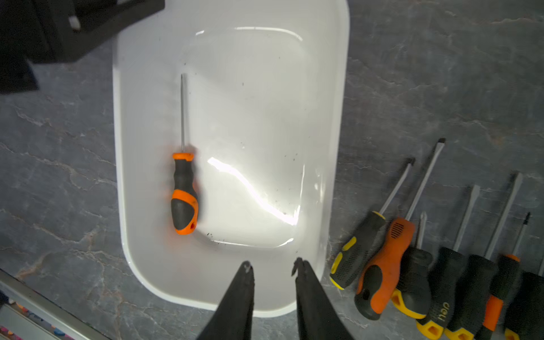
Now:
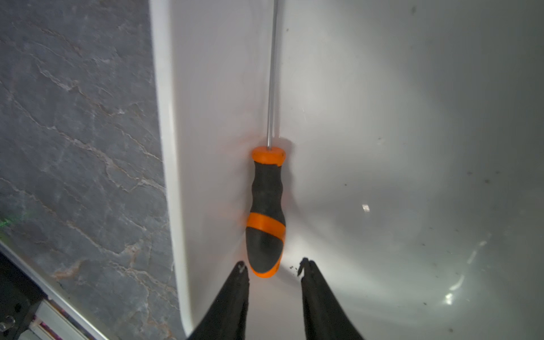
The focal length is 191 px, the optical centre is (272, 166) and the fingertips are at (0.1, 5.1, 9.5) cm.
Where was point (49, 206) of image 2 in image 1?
[18, 215]
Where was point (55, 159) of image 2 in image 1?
[26, 177]
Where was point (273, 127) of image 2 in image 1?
[185, 139]
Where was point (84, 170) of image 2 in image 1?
[51, 181]
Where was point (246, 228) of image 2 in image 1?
[171, 202]
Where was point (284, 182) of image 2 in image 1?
[194, 172]
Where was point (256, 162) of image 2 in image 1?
[175, 159]
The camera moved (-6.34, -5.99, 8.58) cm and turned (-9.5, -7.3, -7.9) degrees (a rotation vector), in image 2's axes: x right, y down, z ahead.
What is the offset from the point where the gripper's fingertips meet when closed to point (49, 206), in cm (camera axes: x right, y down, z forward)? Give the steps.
Same point in image 1: (18, 215)
Lens distortion: small
Corrected for the turn = (18, 215) rotated by (9.5, 7.3, 7.9) degrees = (77, 150)
Disparity in y = 150 - 206 = -56 px
Pixels from centre = 150 - 166 = -16 px
Depth = (focal length × move down - pixels from centre × move ahead) / disparity = (191 × (-5.99) - (-16) × 8.58) / (-56) = (-1144.09 - (-137.28)) / (-56) = -1006.81 / (-56) = 18.0 cm
Right of the camera ≈ -21.1 cm
Down from the camera ≈ 3.6 cm
Offset = (right, down, depth) - fingertips = (-21.1, 3.6, 18.0) - (0.1, 5.1, 9.5) = (-21.2, -1.5, 8.5) cm
Would the fingertips close on that exact spot? no
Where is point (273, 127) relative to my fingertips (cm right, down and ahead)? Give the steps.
Same point in image 1: (185, 139)
Lens distortion: small
Corrected for the turn = (185, 139) rotated by (9.5, 7.3, 7.9) degrees = (217, 98)
Disparity in x = 217 - 273 = -56 px
Pixels from centre = 217 - 272 = -55 px
Depth = (focal length × move right - pixels from centre × move ahead) / disparity = (191 × (-6.34) - (-55) × 8.58) / (-56) = (-1210.94 - (-471.9)) / (-56) = -739.04 / (-56) = 13.2 cm
Right of the camera ≈ 0.1 cm
Down from the camera ≈ -2.5 cm
Offset = (right, down, depth) - fingertips = (0.1, -2.5, 13.2) - (0.1, 5.1, 9.5) = (0.0, -7.6, 3.7) cm
Would the fingertips close on that exact spot? no
